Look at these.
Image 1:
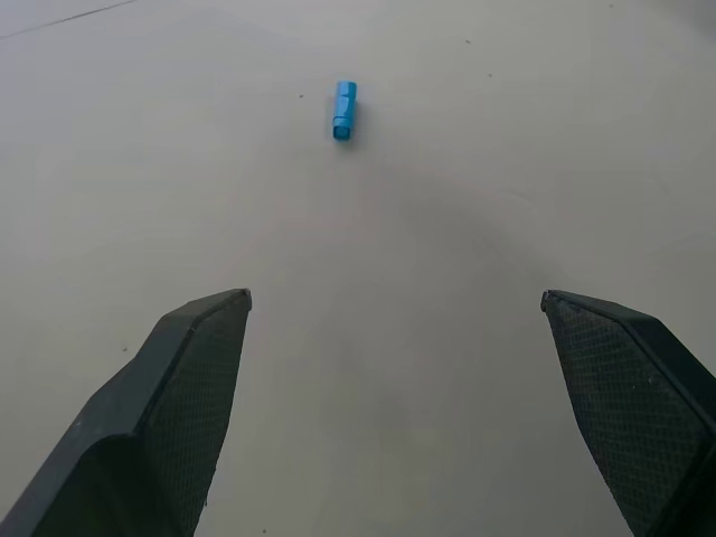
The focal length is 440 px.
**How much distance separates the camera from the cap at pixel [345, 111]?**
About 0.210 metres

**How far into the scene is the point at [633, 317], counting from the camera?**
About 0.074 metres

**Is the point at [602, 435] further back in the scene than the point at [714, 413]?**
Yes

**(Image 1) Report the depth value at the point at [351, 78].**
About 0.234 metres

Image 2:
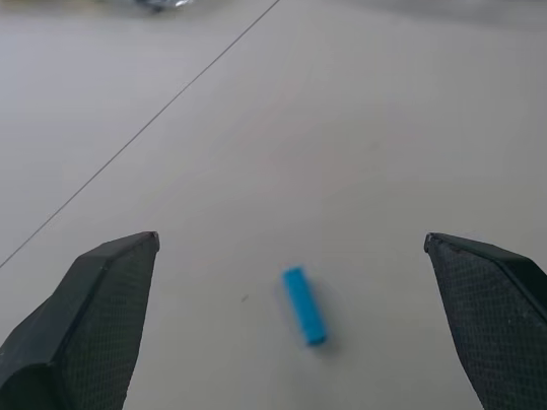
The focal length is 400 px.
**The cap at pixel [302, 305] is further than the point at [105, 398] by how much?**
About 0.095 metres

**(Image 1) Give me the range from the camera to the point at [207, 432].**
About 0.074 metres

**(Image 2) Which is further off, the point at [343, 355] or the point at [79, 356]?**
The point at [343, 355]

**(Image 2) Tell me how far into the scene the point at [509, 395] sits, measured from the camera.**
About 0.070 metres

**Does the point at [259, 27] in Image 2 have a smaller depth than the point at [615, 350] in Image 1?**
No

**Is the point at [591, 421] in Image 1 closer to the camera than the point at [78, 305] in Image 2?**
No

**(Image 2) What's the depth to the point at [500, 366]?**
About 0.072 metres

